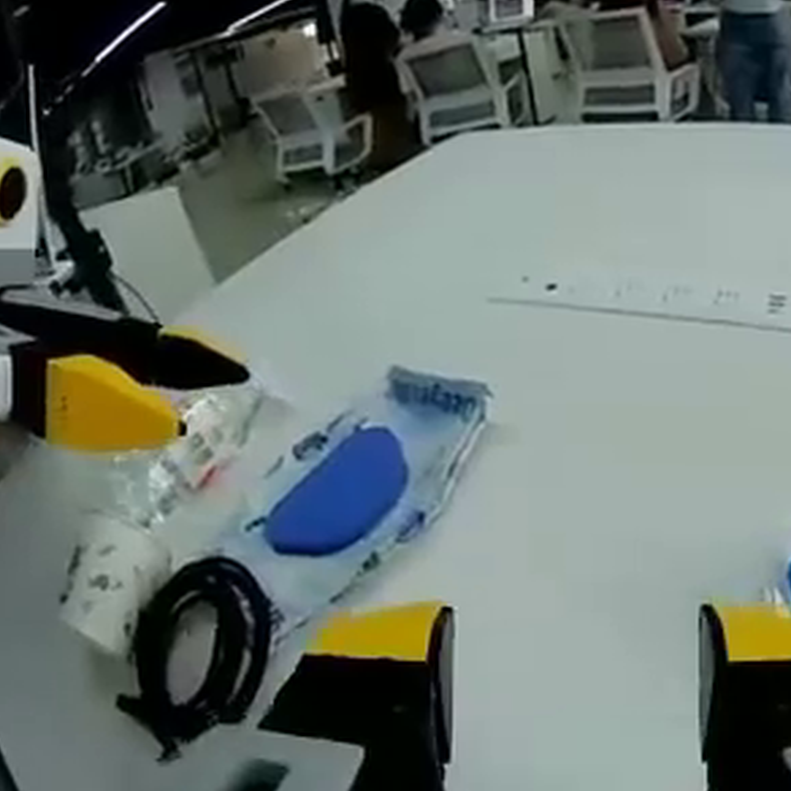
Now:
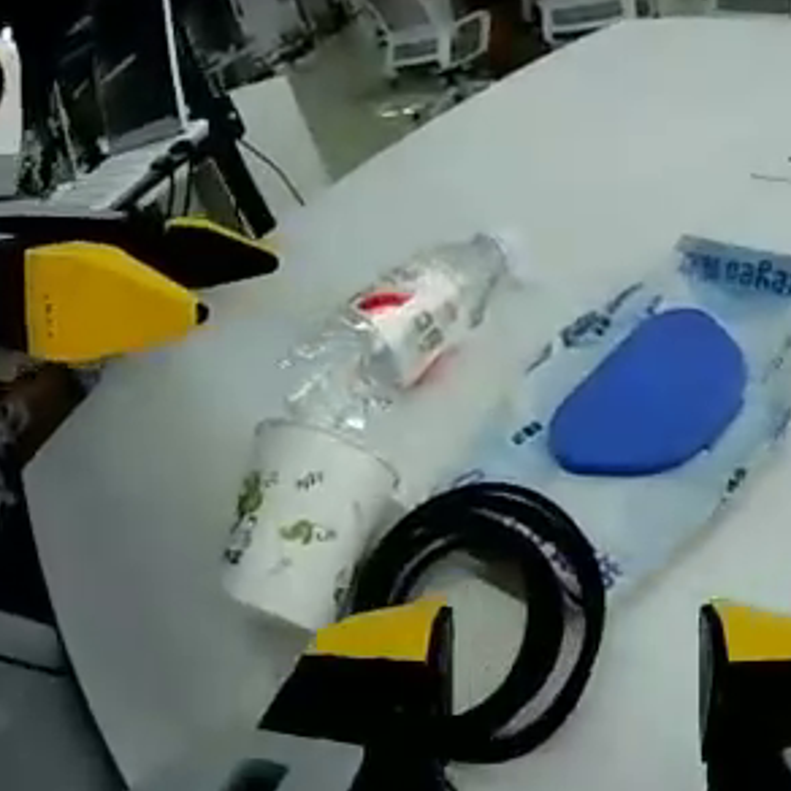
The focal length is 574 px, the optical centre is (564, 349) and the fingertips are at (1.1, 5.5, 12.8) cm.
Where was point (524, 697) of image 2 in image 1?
[212, 695]
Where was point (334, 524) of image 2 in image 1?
[121, 579]
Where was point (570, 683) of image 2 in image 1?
[240, 692]
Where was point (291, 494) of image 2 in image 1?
[96, 558]
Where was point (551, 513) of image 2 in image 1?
[249, 580]
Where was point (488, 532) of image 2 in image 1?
[216, 590]
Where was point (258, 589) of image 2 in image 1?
[76, 617]
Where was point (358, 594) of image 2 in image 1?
[139, 629]
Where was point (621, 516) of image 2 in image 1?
[294, 583]
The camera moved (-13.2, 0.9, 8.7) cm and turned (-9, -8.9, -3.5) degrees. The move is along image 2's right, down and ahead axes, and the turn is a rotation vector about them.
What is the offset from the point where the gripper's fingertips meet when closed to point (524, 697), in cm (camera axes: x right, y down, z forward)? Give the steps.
Match in image 1: (212, 695)
Lens distortion: too large to triangulate
Estimated depth ~ 16.3 cm
Right of the camera ~ -1.3 cm
Down from the camera ~ 11.5 cm
From the fingertips = (right, down, depth) - fingertips = (-1.3, 11.5, 16.3) - (1.1, 5.5, 12.8) = (-2.4, 6.0, 3.5) cm
If I closed now, would that point be between the fingertips? no
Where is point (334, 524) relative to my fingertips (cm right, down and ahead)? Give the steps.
Match in image 1: (121, 579)
Lens distortion: too large to triangulate
Estimated depth ~ 20.6 cm
Right of the camera ~ -9.1 cm
Down from the camera ~ 6.9 cm
From the fingertips = (right, down, depth) - fingertips = (-9.1, 6.9, 20.6) - (1.1, 5.5, 12.8) = (-10.2, 1.4, 7.8) cm
If I closed now, would that point be between the fingertips? no
